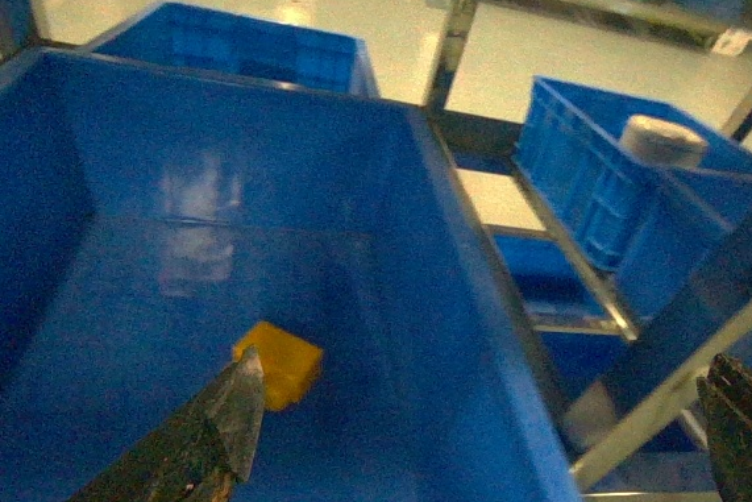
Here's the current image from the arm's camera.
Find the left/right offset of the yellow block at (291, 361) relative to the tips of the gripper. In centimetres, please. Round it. Left 12 centimetres.
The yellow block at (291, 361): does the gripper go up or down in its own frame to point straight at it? Down.
